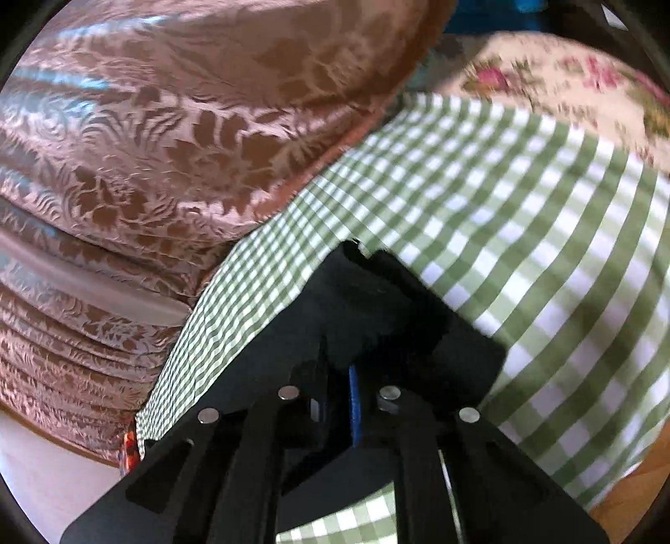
Query: Is the camera more than 600 mm away from pixel column 152, row 147? True or false?
Result: false
Query: Measure pixel column 447, row 344 to pixel column 152, row 147, straight line. [millimetres]
Result: 416
Query: Out of pixel column 136, row 225 and pixel column 532, row 400, which one is the farther away?
Result: pixel column 136, row 225
Query: What is the true 3D distance from pixel column 431, row 245 to pixel column 187, row 360? [millimetres]
Result: 511
Query: Let me know the depth of pixel column 447, row 344. [millimetres]
Result: 131
